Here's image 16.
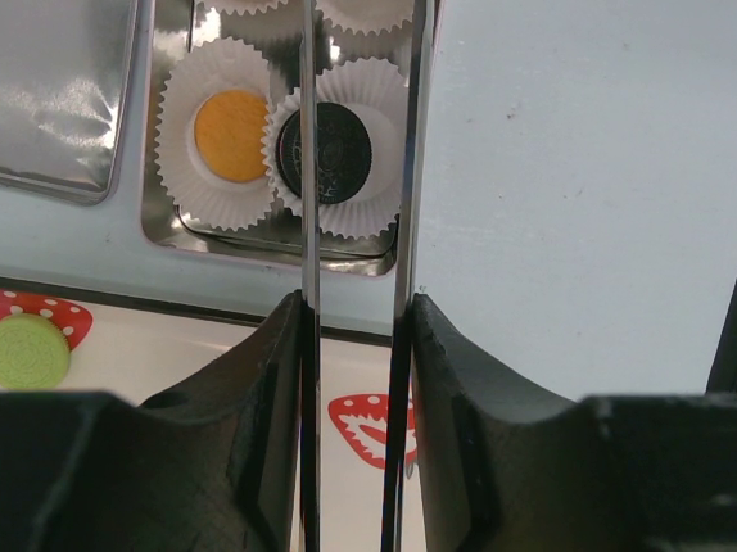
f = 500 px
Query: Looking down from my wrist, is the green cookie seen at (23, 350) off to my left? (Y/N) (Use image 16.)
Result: Y
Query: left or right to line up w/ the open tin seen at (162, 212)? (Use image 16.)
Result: left
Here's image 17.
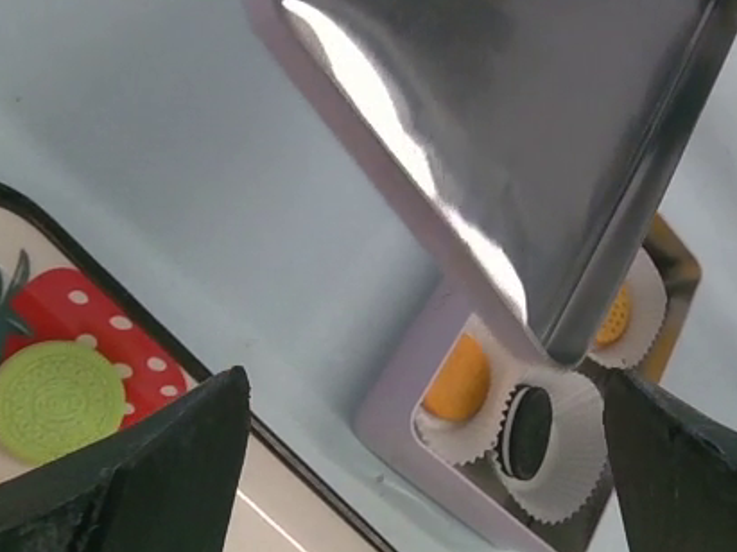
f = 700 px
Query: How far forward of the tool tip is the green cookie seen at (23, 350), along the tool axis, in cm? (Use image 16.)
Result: 4.5 centimetres
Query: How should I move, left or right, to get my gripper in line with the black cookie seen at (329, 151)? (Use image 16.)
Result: left
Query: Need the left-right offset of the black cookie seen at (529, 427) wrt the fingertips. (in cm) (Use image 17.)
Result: right: 5.1 centimetres
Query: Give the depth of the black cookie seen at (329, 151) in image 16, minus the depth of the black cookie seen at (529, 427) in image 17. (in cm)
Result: -11.5 centimetres
